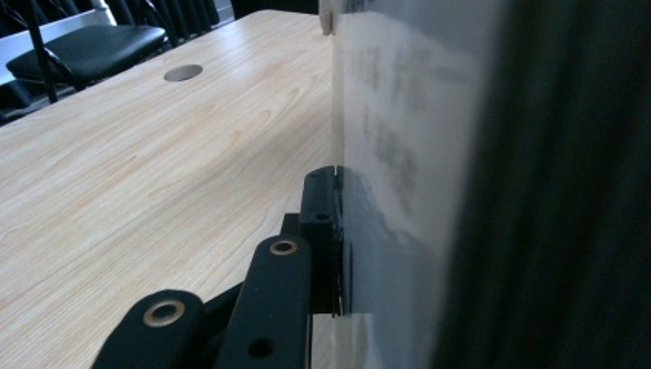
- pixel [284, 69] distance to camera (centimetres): 40.6
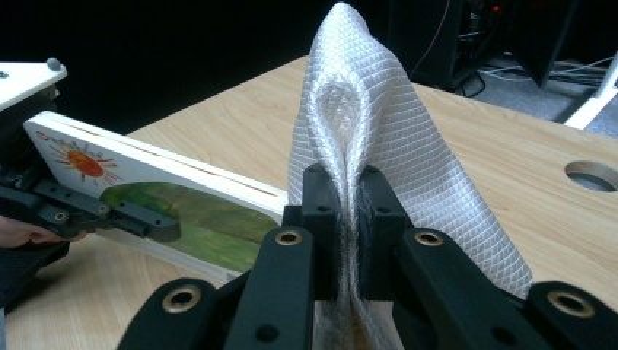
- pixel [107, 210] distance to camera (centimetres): 19.9
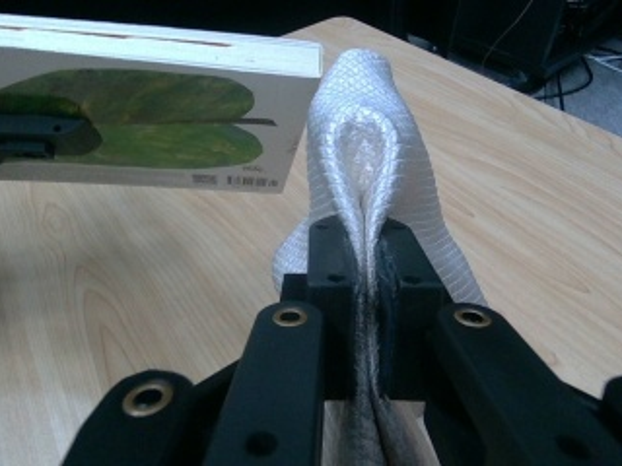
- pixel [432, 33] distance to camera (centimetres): 150.7
